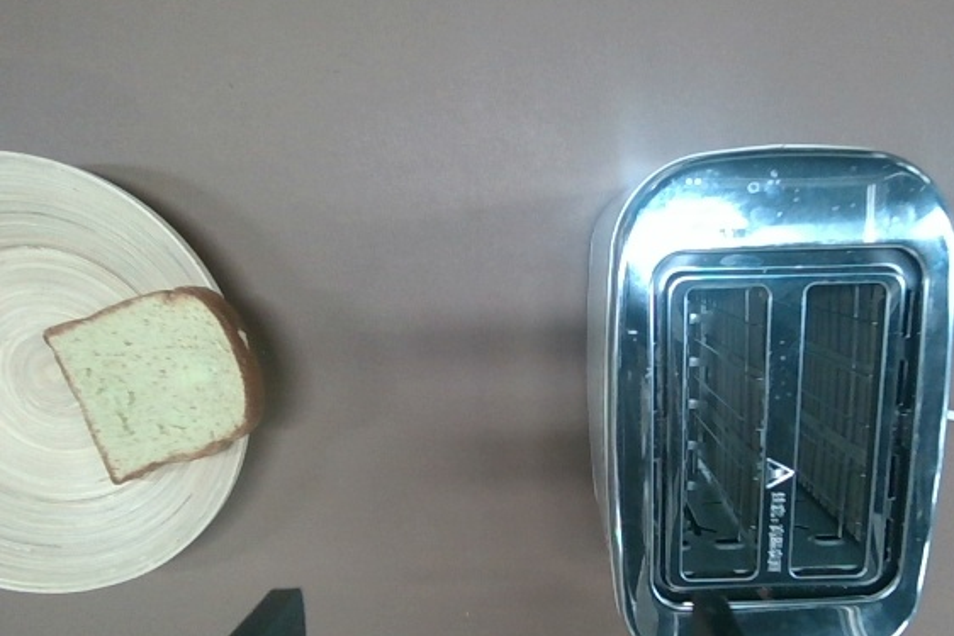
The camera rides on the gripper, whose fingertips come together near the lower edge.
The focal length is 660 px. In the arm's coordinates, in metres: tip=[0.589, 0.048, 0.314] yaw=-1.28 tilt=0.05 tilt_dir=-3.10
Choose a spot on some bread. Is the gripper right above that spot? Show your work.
Bread: pixel (160, 368)
Going straight down, the gripper lands at: (534, 379)
Gap right in the picture ≈ -0.245 m
Gap up in the picture ≈ 0.018 m
Picture right, in the arm's axes = (cos(yaw), sin(yaw)) = (cos(-1.28), sin(-1.28)) = (0.287, -0.958)
Picture up, in the arm's axes = (-sin(yaw), cos(yaw)) = (0.958, 0.287)
Move = gap right × picture right + gap up × picture up = -0.245 × (0.287, -0.958) + 0.018 × (0.958, 0.287) = (-0.053, 0.240) m
Target = tip + move = (0.589, 0.048) + (-0.053, 0.240) = (0.536, 0.288) m
Length of the move = √((-0.053)² + 0.240²) = 0.246 m
Lined up (within 0.02 m)? 0.246 ≥ 0.02, so no
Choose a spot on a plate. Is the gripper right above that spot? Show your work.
Plate: pixel (85, 248)
Going straight down, the gripper lands at: (534, 379)
Gap right in the picture ≈ -0.304 m
Gap up in the picture ≈ 0.097 m
Picture right, in the arm's axes = (cos(yaw), sin(yaw)) = (cos(-1.28), sin(-1.28)) = (0.287, -0.958)
Picture up, in the arm's axes = (-sin(yaw), cos(yaw)) = (0.958, 0.287)
Move = gap right × picture right + gap up × picture up = -0.304 × (0.287, -0.958) + 0.097 × (0.958, 0.287) = (0.006, 0.319) m
Target = tip + move = (0.589, 0.048) + (0.006, 0.319) = (0.595, 0.367) m
Length of the move = √(0.006² + 0.319²) = 0.319 m
Lined up (within 0.02 m)? 0.319 ≥ 0.02, so no
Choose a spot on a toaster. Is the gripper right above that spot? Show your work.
Toaster: pixel (771, 284)
Going straight down, the gripper lands at: (534, 379)
Gap right in the picture ≈ 0.108 m
Gap up in the picture ≈ 0.074 m
Picture right, in the arm's axes = (cos(yaw), sin(yaw)) = (cos(-1.28), sin(-1.28)) = (0.287, -0.958)
Picture up, in the arm's axes = (-sin(yaw), cos(yaw)) = (0.958, 0.287)
Move = gap right × picture right + gap up × picture up = 0.108 × (0.287, -0.958) + 0.074 × (0.958, 0.287) = (0.102, -0.082) m
Target = tip + move = (0.589, 0.048) + (0.102, -0.082) = (0.691, -0.034) m
Length of the move = √(0.102² + (-0.082)²) = 0.131 m
Lined up (within 0.02 m)? 0.131 ≥ 0.02, so no
